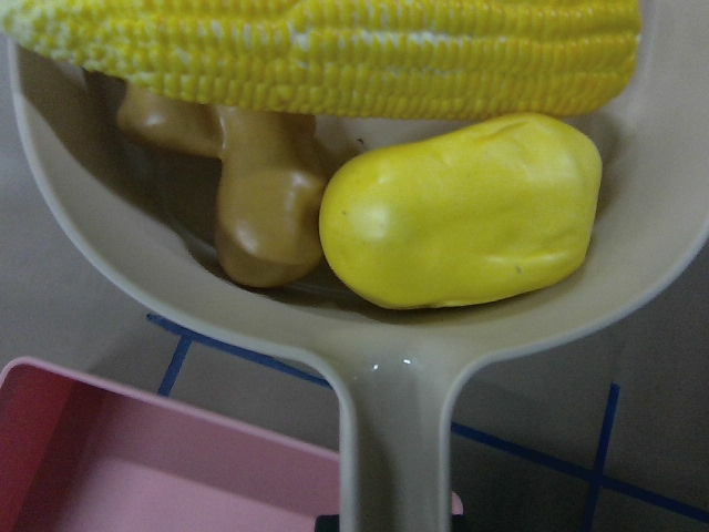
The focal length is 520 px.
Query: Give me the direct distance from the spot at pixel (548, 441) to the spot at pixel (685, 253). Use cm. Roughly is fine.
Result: Looks like 39 centimeters.
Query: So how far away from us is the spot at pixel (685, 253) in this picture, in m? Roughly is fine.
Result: 0.14 meters or so.
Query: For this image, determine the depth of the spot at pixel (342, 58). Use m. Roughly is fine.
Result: 0.13 meters from the camera.
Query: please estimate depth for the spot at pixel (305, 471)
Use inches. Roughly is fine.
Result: It's roughly 17 inches from the lens.
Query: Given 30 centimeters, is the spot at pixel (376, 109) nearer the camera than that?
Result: Yes.
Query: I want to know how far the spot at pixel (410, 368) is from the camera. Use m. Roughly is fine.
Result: The camera is 0.14 meters from the spot at pixel (410, 368).
